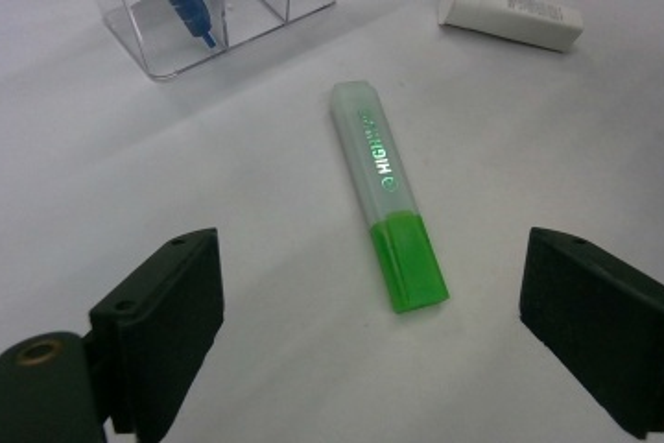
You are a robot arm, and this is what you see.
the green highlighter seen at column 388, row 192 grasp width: 0.024 meters
